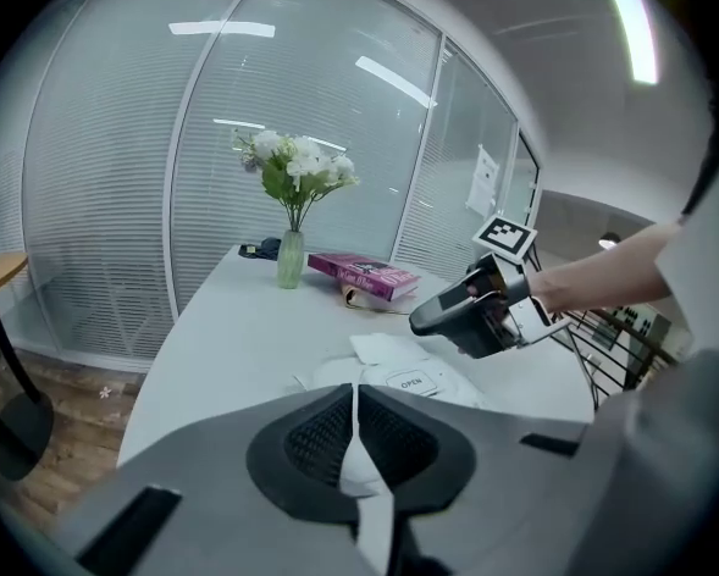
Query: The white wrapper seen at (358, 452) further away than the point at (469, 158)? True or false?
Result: False
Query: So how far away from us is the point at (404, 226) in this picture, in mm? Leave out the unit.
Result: 1011
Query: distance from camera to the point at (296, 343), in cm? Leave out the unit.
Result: 23.8
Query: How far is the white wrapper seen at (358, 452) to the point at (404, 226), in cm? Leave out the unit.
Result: 104.9
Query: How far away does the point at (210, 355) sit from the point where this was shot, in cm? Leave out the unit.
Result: 17.2
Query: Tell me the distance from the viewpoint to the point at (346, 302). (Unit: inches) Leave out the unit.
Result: 14.9
